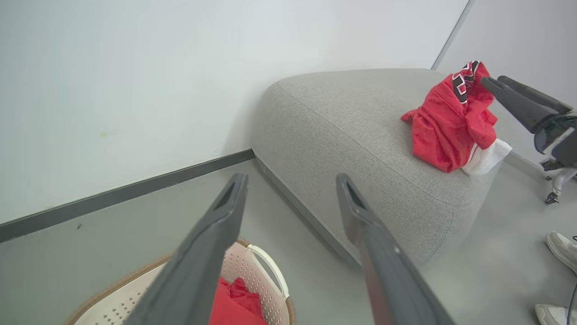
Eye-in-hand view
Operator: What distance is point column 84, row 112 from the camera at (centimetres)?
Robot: 41.0 cm.
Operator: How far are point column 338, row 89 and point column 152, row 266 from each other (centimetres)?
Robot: 52.8 cm.
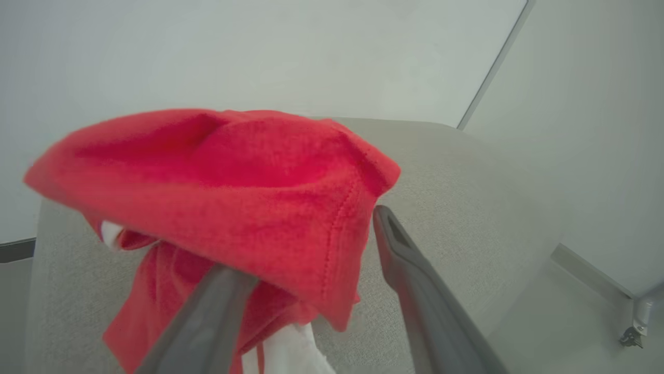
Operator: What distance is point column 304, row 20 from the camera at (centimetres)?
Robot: 48.4 cm.
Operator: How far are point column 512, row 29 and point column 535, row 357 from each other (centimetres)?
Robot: 95.0 cm.
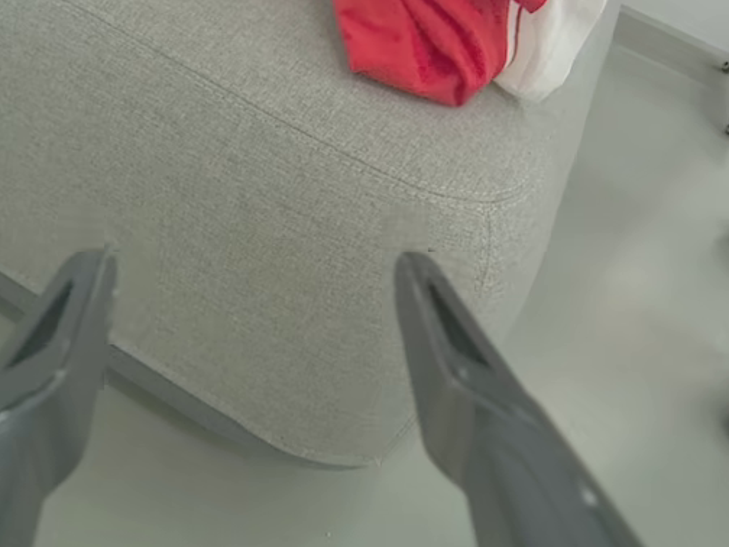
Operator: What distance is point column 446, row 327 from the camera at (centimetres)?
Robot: 10.5 cm.
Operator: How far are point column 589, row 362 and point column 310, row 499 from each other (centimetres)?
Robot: 39.3 cm.
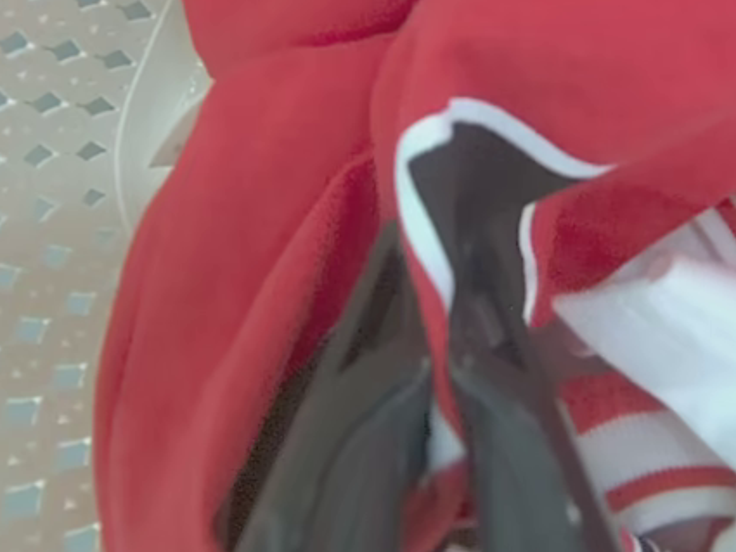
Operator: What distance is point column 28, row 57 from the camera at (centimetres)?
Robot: 18.2 cm.
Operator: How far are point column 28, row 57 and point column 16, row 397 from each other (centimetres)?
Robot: 7.1 cm.
